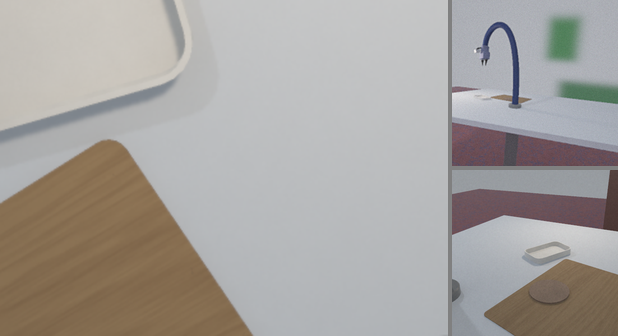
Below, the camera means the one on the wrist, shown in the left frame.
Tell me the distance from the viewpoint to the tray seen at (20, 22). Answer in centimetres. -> Its depth is about 37.3 centimetres.
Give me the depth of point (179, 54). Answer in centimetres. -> 37.7 centimetres or so.
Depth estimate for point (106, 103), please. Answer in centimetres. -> Roughly 38.7 centimetres from the viewpoint.
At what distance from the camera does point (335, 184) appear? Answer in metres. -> About 0.400 metres from the camera.
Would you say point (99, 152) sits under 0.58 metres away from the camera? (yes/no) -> Yes.
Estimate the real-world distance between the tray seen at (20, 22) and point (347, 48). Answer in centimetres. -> That's roughly 15.4 centimetres.
